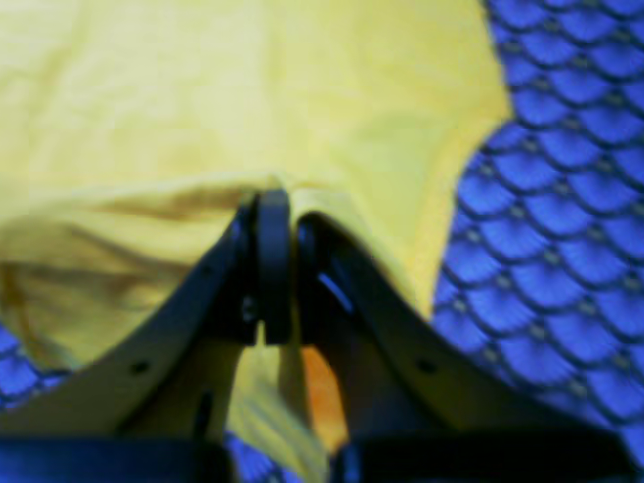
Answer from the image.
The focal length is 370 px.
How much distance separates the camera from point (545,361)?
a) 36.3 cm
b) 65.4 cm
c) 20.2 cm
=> c) 20.2 cm
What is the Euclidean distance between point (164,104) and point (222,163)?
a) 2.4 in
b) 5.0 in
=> a) 2.4 in
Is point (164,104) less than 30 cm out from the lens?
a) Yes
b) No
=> a) Yes
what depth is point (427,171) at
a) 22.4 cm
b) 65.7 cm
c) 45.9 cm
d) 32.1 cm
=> a) 22.4 cm
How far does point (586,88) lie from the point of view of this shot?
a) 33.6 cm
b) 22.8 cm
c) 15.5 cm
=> b) 22.8 cm
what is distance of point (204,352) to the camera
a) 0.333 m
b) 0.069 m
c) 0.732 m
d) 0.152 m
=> b) 0.069 m
